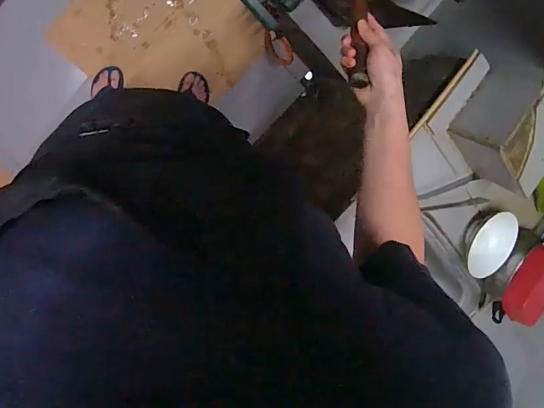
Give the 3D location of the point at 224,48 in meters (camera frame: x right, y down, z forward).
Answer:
(-0.150, -0.503, 1.239)

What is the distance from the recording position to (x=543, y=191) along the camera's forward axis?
87.1 centimetres

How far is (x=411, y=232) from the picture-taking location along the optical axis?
16.64 inches

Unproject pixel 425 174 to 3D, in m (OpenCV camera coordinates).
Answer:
(0.333, -0.053, 0.831)

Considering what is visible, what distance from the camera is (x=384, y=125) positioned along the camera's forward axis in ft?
1.487

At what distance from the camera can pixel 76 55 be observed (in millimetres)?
1136

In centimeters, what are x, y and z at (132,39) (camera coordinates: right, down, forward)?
(-43.8, -51.7, 115.3)

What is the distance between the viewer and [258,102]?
132.4 centimetres

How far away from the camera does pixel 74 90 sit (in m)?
1.154

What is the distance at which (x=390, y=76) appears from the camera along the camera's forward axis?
0.447 meters

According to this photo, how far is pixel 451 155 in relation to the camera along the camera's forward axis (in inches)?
31.95

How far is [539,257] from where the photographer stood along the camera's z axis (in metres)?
0.870
